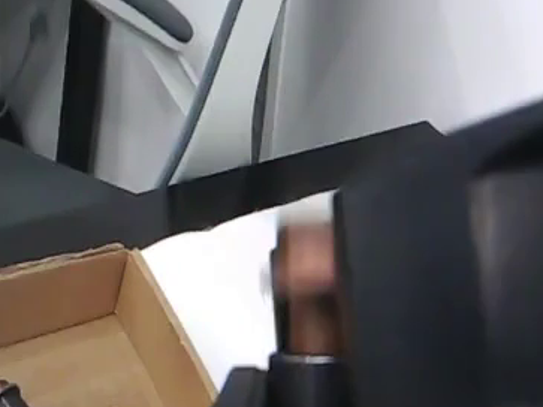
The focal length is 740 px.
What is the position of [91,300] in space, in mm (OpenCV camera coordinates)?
(-108, 59, 455)

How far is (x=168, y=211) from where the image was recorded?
0.578 metres

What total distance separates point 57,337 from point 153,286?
66 millimetres

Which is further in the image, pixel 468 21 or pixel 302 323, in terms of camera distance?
pixel 468 21

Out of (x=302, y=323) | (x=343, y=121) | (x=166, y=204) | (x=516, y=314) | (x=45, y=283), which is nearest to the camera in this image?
(x=516, y=314)

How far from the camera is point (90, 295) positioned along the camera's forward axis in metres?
0.452

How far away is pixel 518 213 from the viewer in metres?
0.065

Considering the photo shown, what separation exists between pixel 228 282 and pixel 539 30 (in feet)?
1.146

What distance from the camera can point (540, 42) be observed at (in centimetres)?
62.9

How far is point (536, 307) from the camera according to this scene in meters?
0.064

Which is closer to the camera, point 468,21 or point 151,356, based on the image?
point 151,356

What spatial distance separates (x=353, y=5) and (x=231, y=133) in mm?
246

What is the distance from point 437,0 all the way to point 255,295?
36.6cm

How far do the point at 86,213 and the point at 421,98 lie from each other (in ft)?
1.199

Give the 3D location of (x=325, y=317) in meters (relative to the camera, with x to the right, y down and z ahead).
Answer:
(0.007, 0.015, 0.094)

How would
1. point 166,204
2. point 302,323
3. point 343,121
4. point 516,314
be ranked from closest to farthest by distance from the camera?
point 516,314, point 302,323, point 166,204, point 343,121

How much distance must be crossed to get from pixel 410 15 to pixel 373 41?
0.056m

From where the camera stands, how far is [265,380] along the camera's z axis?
10.8cm

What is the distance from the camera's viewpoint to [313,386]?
91 mm

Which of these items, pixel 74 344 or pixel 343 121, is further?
pixel 343 121

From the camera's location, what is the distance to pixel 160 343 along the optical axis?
0.425 meters

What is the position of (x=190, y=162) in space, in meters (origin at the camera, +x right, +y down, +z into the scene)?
(-0.069, -0.035, 0.637)

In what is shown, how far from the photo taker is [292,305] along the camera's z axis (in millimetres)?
96
